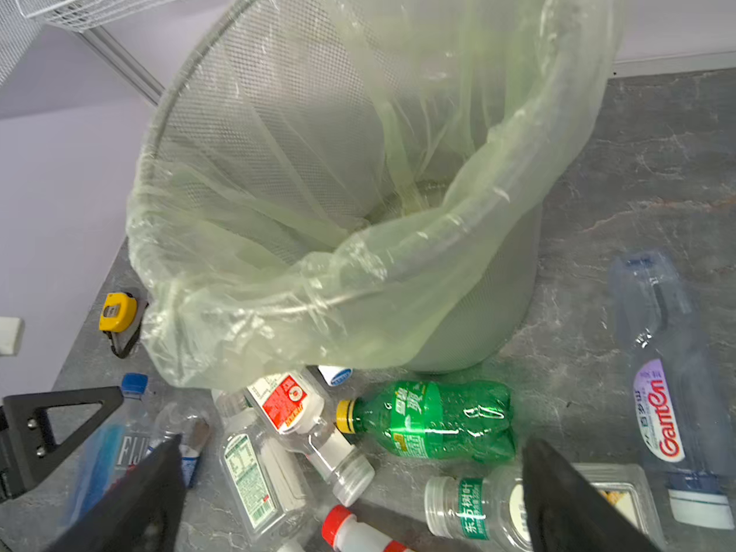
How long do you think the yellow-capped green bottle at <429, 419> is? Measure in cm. 15.8 centimetres.
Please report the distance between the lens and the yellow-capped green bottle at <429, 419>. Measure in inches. The yellow-capped green bottle at <429, 419> sits about 13.1 inches away.
